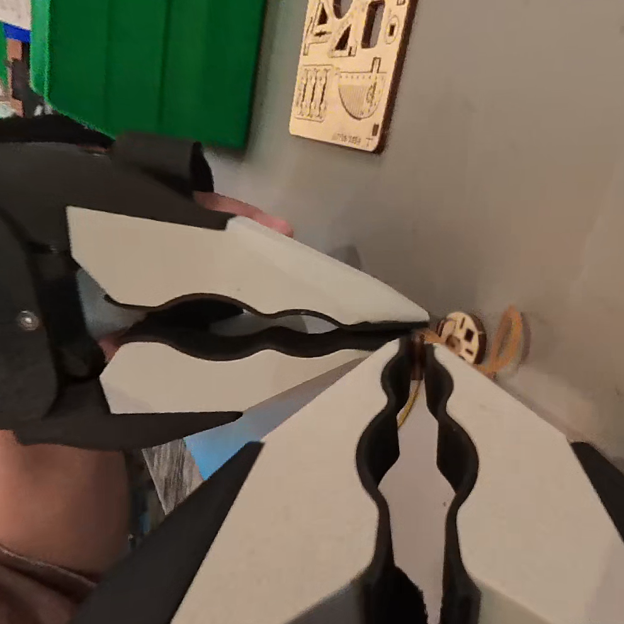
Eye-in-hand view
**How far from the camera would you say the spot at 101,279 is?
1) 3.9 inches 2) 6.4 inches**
2

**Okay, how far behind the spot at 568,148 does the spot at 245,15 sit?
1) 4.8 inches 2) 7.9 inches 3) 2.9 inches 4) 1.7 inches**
2

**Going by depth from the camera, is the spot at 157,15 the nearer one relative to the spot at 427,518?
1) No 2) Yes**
1

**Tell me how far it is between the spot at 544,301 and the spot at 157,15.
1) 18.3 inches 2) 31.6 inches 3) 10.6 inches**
3

